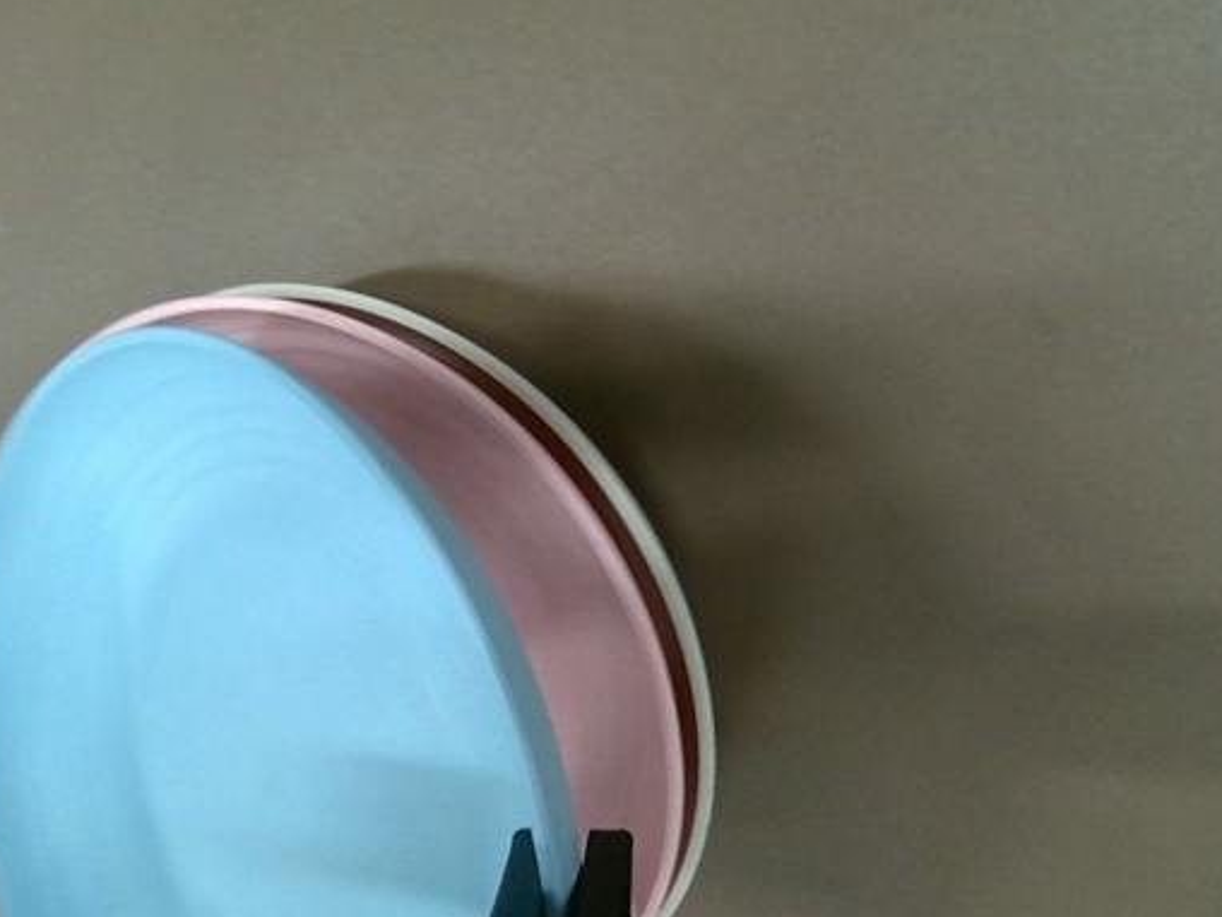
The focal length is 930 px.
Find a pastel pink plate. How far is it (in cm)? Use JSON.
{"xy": [561, 537], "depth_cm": 18.7}
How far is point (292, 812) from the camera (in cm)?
21.3
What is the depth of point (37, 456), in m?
0.200
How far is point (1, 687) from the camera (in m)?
0.226
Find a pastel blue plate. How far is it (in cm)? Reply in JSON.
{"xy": [256, 737], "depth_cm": 21.3}
